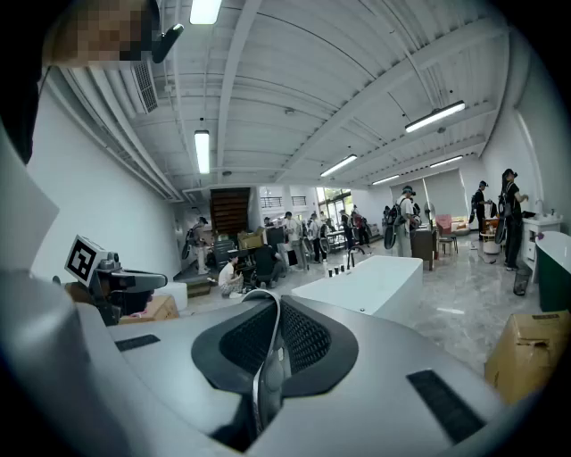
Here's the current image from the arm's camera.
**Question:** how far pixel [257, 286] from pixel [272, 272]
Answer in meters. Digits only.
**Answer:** 0.43

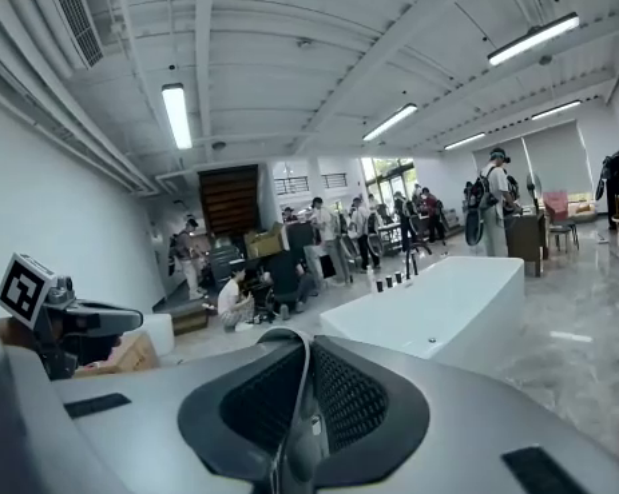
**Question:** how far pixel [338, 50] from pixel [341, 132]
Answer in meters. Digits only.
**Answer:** 2.03

